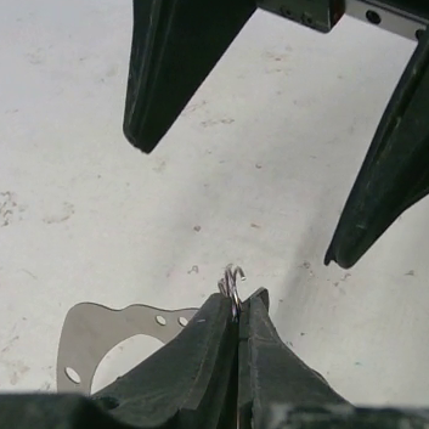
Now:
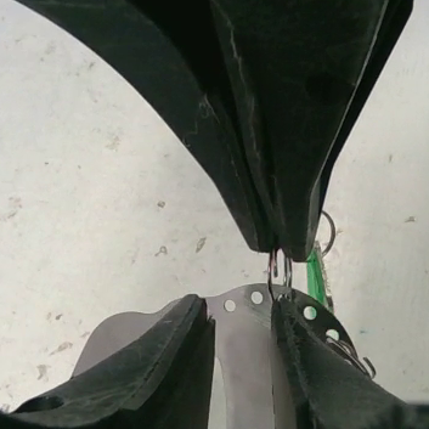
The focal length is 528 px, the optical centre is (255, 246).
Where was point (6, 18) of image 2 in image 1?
[73, 36]
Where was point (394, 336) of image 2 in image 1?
[383, 370]
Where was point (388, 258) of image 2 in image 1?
[386, 303]
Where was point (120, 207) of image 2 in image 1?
[161, 225]
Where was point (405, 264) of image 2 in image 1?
[400, 311]
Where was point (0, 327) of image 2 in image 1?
[47, 316]
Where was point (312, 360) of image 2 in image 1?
on the gripper
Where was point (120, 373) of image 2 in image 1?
on the gripper
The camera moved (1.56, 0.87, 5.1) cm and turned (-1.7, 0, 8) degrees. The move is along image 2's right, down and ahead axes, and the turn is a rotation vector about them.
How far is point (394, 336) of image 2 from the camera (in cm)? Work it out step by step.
Same point in image 1: (383, 370)
Lens distortion: small
Corrected for the turn = (383, 370) rotated by (1.7, 0, -8) degrees = (397, 335)
Shift in x = 397 - 394 = 3 px, too small to triangulate
Depth ≈ 26.9 cm
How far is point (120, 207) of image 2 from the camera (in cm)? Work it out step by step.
Same point in image 1: (161, 225)
Lens distortion: small
Corrected for the turn = (161, 225) rotated by (1.7, 0, -8) degrees = (158, 223)
Shift in x = 158 - 120 = 38 px
Pixels from centre = 158 - 255 = -97 px
Depth = (focal length × move right - pixels from centre × move ahead) / shift = (528 × 1.56 - (-97) × 5.1) / 38 = (823.68 - (-494.7)) / 38 = 1318.38 / 38 = 34.7 cm
